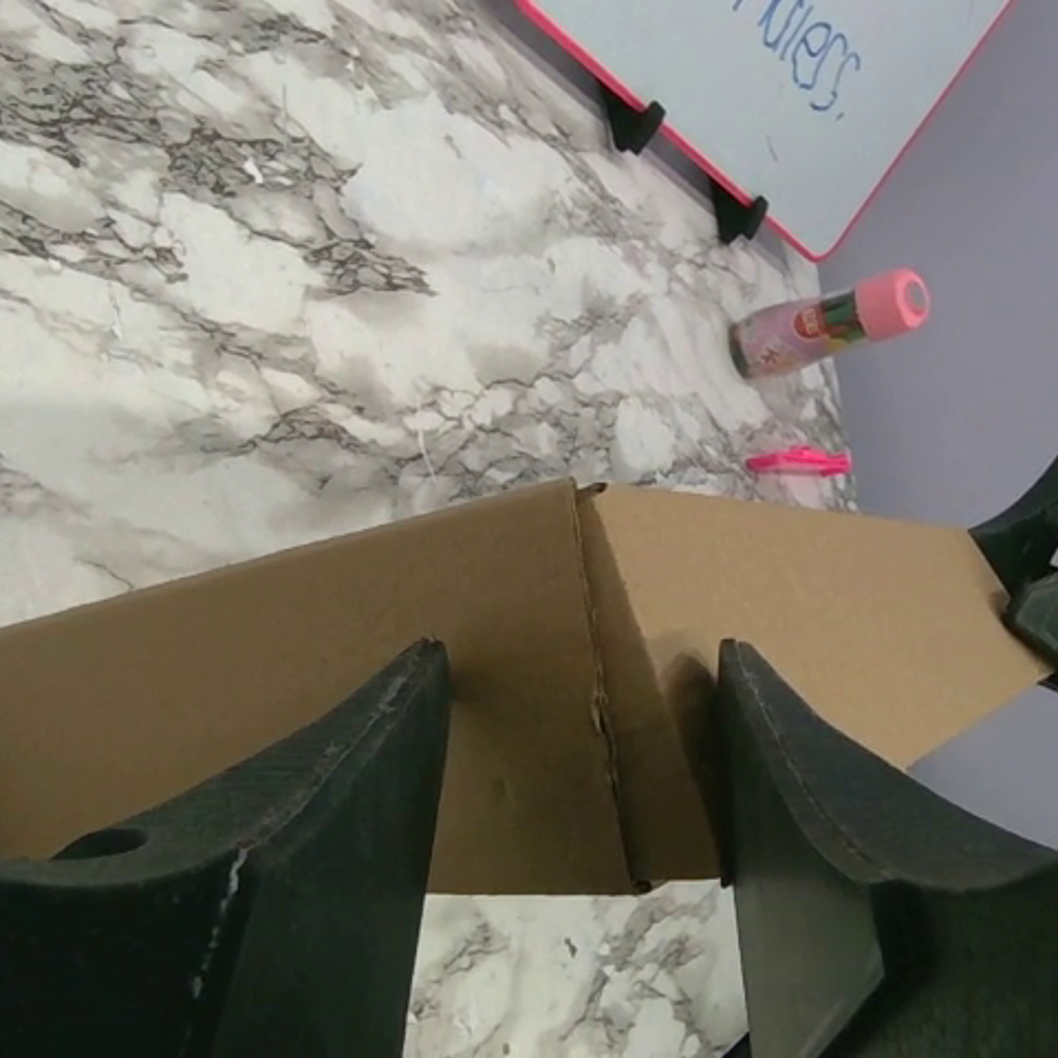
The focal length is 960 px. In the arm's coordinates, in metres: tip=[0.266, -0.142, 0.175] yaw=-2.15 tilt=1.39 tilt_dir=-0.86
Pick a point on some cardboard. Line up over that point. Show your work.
Cardboard: pixel (578, 589)
Going straight down, the gripper lands at: (577, 660)
Gap right in the image ≈ -0.010 m
Gap up in the image ≈ 0.008 m
Image right, in the arm's axes = (cos(yaw), sin(yaw)) = (cos(-2.15), sin(-2.15)) = (-0.547, -0.837)
Image up, in the arm's axes = (-sin(yaw), cos(yaw)) = (0.837, -0.547)
Move = gap right × image right + gap up × image up = -0.010 × (-0.547, -0.837) + 0.008 × (0.837, -0.547) = (0.012, 0.004) m
Target = tip + move = (0.266, -0.142) + (0.012, 0.004) = (0.278, -0.138) m
Length of the move = √(0.012² + 0.004²) = 0.013 m
Lined up before the move (within 0.02 m)? 0.013 < 0.02, so yes
